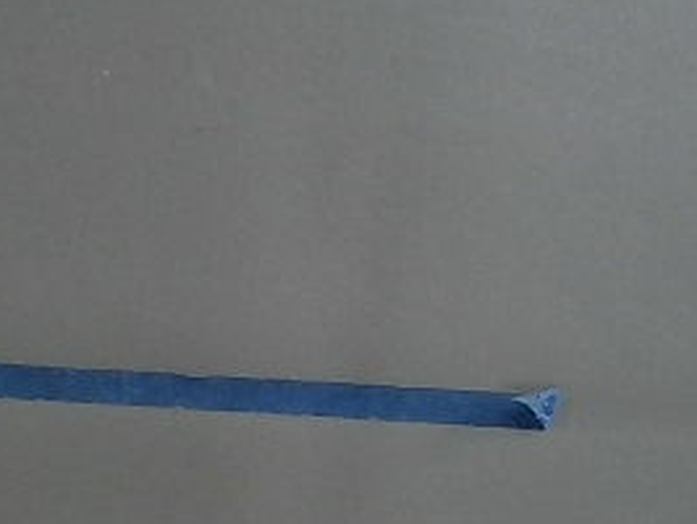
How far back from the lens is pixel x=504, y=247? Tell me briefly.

Somewhere near 34.5 cm.

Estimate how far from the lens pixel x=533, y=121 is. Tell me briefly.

Pixel x=533, y=121 sits about 34.9 cm away.

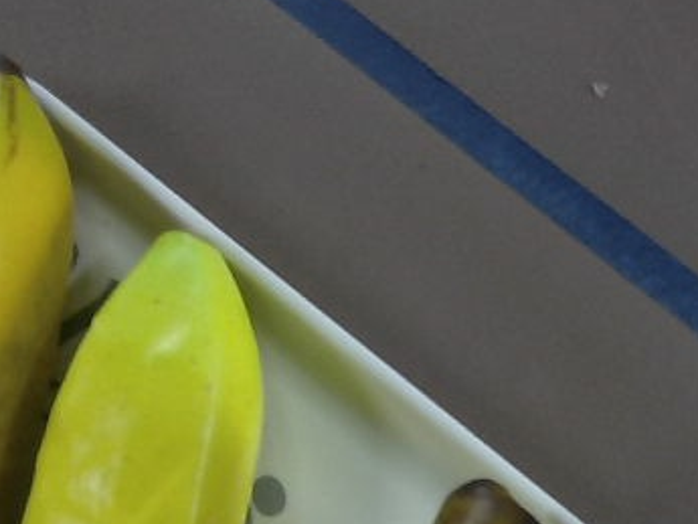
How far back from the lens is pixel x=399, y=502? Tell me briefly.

Somewhere near 17.6 cm.

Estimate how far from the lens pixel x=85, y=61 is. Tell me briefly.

Pixel x=85, y=61 sits about 20.4 cm away.

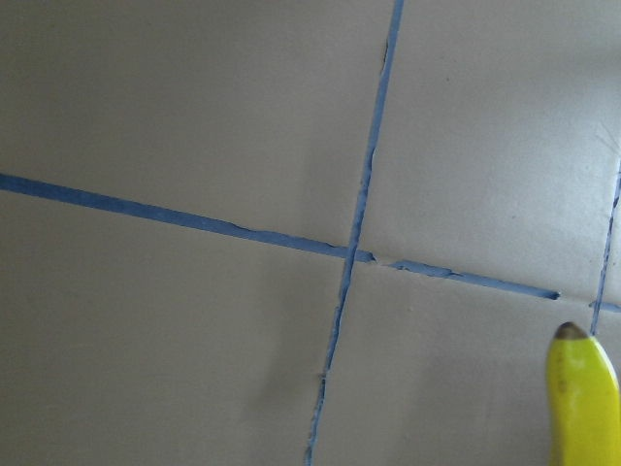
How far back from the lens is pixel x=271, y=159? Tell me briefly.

Somewhere near 35.9 cm.

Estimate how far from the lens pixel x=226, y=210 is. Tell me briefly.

Pixel x=226, y=210 sits about 34.4 cm away.

